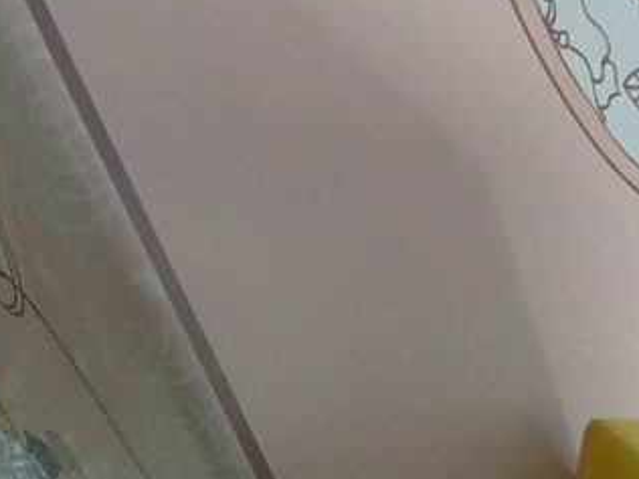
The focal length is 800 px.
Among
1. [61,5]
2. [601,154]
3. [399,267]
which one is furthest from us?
[601,154]

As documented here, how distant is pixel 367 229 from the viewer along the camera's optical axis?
8.0cm

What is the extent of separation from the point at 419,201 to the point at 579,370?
32mm

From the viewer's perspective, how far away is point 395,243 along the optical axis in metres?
0.08

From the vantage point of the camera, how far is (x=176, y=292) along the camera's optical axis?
0.07 metres

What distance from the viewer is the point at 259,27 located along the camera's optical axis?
2.88 inches

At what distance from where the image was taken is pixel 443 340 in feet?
0.28

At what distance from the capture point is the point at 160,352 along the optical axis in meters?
0.07

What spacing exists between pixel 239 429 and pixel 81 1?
3.9cm

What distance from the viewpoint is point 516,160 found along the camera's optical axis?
0.10 meters

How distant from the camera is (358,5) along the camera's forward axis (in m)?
0.08

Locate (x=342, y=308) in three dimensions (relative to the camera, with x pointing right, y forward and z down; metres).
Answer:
(0.002, 0.076, 0.006)

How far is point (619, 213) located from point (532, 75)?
0.02 metres

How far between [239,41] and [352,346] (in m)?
0.03

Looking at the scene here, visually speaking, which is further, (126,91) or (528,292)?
(528,292)

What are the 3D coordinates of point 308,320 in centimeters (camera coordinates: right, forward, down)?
(-0.1, 7.4, 0.7)

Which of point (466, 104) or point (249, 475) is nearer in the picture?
point (249, 475)

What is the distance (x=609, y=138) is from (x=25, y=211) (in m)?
0.08

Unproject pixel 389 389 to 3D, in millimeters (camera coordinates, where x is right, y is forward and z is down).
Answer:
(7, 79, 14)

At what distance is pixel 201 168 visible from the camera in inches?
2.67

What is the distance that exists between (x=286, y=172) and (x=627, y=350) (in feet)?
0.19

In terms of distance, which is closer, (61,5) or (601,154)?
(61,5)

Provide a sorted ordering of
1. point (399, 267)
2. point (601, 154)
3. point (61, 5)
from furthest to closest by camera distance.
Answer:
point (601, 154) > point (399, 267) > point (61, 5)
